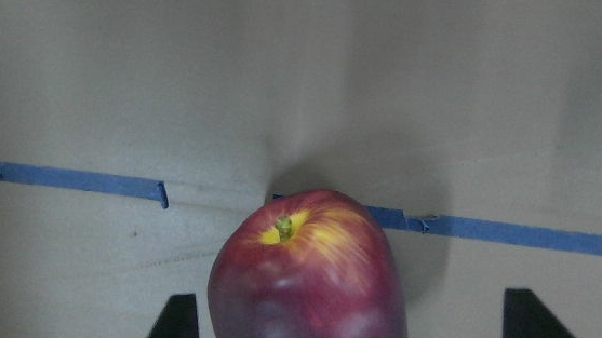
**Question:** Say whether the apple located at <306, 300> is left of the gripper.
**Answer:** yes

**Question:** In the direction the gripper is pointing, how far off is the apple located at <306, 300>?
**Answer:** 0.009m

